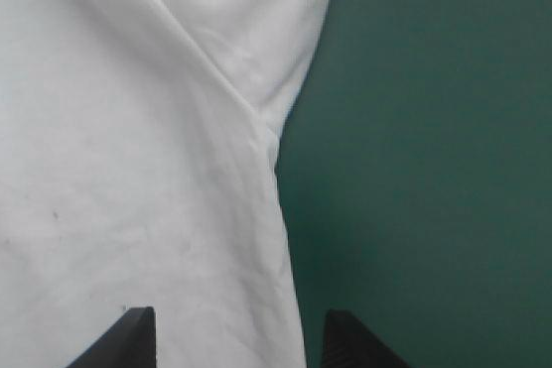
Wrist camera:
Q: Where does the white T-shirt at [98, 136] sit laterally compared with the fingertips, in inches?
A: Looks like 2.6in left.
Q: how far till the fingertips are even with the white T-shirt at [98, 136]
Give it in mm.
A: Close to 126mm.
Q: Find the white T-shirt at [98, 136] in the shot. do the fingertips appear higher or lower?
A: The fingertips are lower in the shot.
